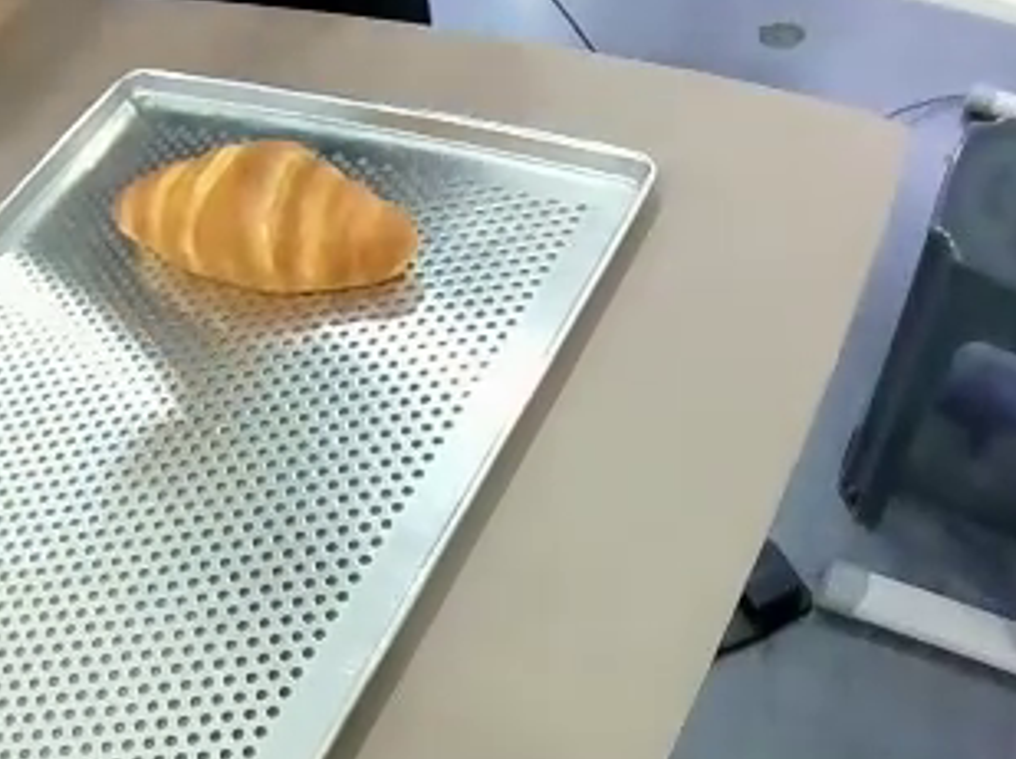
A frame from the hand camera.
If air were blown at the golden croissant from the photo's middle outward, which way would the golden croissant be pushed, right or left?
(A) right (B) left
(B)
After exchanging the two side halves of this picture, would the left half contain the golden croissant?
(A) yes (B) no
(B)
